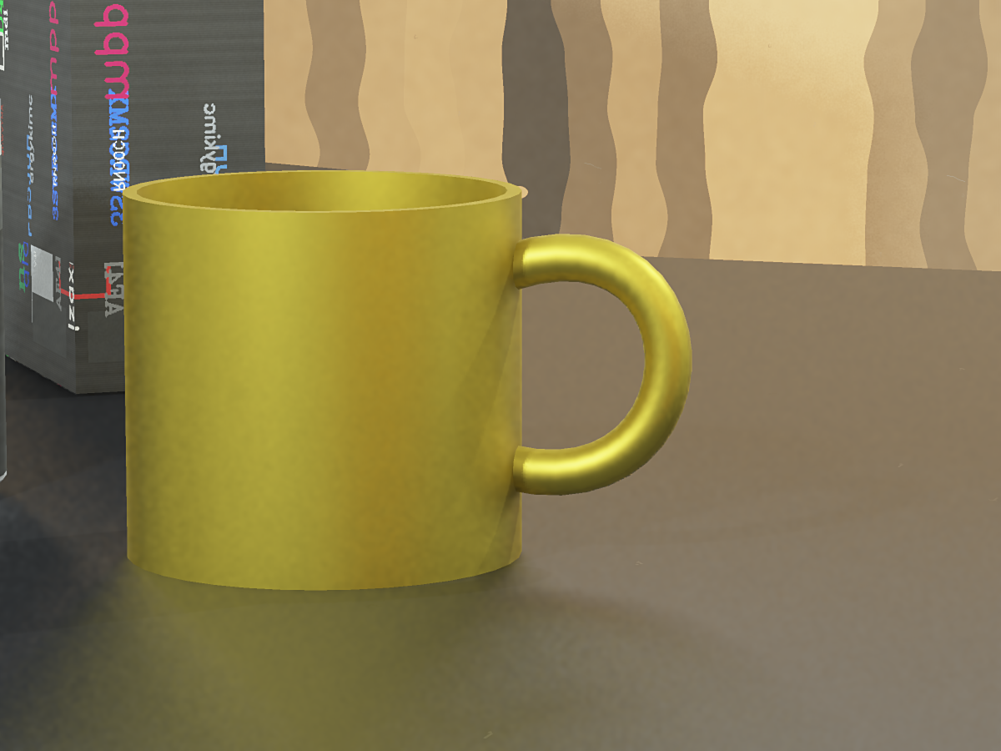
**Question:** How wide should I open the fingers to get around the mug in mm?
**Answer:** 118 mm

